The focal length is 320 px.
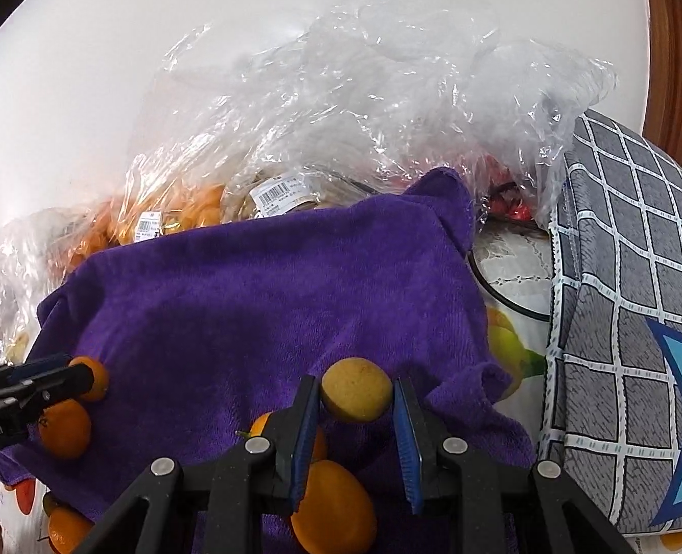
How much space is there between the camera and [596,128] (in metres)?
0.176

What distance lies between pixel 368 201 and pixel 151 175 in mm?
264

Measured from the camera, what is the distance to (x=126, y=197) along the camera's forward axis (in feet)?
1.018

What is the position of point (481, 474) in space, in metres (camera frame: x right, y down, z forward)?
(0.033, 0.046, 0.058)

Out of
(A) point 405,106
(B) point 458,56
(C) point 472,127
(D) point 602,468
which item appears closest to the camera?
(D) point 602,468

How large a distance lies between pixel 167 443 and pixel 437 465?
145 mm

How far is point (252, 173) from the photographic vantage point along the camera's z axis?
263 millimetres

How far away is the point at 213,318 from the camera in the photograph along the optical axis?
0.199 metres

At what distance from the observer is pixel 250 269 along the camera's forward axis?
0.226m

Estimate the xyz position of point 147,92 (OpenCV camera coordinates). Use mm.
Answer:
(-236, -232, 281)

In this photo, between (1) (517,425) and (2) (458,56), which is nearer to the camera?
(1) (517,425)

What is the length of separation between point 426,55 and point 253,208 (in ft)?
0.569

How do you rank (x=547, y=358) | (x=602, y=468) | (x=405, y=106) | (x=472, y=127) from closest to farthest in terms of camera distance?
(x=602, y=468) → (x=547, y=358) → (x=472, y=127) → (x=405, y=106)

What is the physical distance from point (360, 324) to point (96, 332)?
9.18 inches

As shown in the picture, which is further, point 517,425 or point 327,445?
point 327,445

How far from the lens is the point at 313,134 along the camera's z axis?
24.4 cm

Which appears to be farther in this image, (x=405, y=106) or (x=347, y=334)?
(x=405, y=106)

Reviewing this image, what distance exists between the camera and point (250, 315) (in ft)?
0.642

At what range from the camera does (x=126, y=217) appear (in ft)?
1.020

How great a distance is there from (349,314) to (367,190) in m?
0.097

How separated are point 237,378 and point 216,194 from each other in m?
0.193

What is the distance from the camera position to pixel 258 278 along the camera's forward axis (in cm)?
22.0

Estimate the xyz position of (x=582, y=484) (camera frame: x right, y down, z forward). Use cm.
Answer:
(9.3, 7.7, 7.3)
